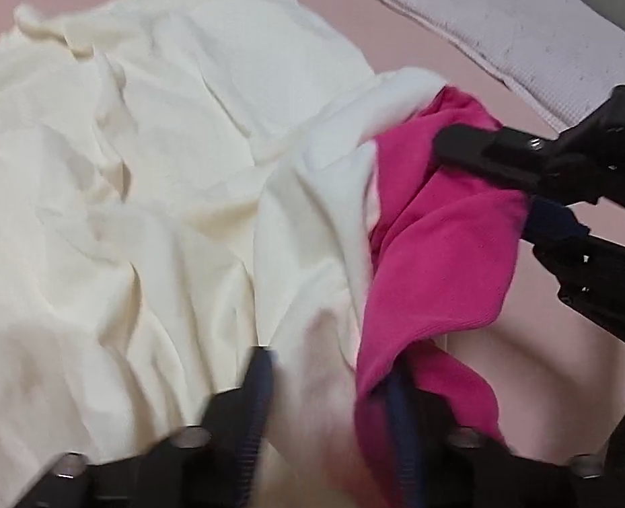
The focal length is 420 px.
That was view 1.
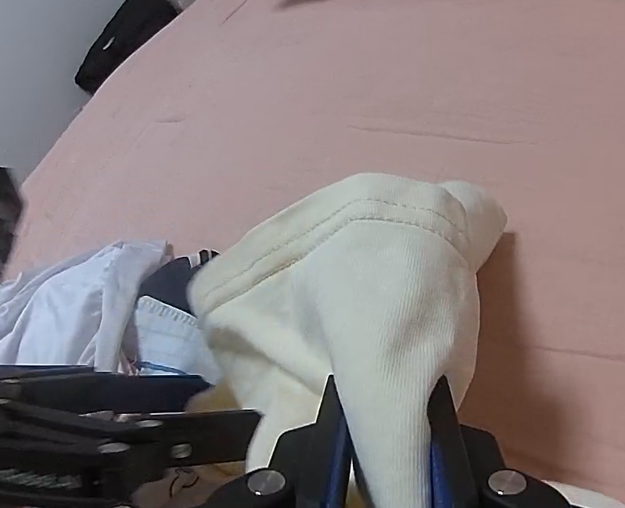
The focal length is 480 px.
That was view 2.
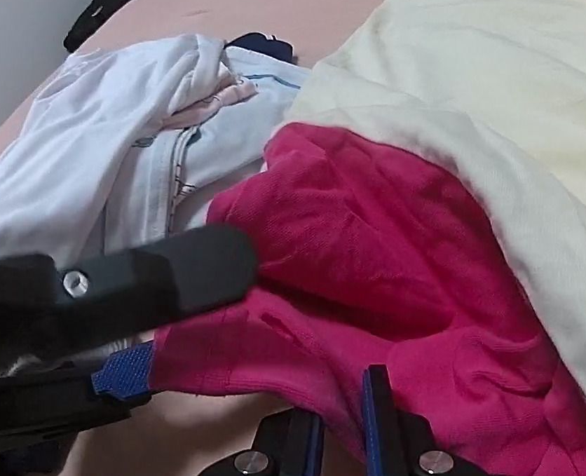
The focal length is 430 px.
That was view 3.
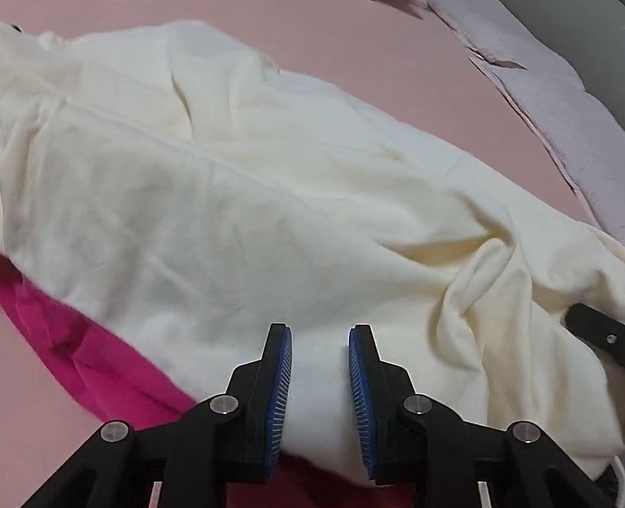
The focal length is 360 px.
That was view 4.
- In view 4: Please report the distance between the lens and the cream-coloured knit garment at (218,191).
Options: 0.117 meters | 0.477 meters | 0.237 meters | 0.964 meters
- 0.117 meters
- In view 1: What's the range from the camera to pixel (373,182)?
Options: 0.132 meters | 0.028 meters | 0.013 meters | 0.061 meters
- 0.132 meters
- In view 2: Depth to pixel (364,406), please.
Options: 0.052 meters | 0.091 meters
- 0.091 meters
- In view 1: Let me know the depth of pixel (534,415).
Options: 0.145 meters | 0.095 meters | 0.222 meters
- 0.222 meters
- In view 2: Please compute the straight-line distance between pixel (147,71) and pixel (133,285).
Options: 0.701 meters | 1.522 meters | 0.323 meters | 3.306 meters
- 0.701 meters
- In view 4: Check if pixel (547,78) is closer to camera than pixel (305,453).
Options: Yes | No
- No
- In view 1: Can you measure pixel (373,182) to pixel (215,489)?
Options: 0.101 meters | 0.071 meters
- 0.101 meters
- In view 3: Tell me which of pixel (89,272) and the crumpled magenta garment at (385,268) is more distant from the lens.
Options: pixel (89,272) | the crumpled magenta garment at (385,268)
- the crumpled magenta garment at (385,268)
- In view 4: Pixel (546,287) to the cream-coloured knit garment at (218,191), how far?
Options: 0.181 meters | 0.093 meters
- 0.181 meters
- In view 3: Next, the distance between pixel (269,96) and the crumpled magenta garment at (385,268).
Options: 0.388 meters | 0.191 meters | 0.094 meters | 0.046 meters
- 0.191 meters
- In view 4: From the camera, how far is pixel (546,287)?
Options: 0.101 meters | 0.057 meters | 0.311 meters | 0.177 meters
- 0.177 meters
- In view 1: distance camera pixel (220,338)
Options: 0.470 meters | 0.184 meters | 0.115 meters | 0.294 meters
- 0.184 meters
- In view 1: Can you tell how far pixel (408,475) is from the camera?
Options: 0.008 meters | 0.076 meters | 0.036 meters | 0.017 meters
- 0.076 meters
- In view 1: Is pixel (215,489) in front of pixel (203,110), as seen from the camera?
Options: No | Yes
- Yes
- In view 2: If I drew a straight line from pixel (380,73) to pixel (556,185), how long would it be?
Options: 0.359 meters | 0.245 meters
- 0.245 meters
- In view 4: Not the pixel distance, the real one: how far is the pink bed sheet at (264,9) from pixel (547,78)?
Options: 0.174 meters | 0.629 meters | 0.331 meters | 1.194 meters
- 0.629 meters
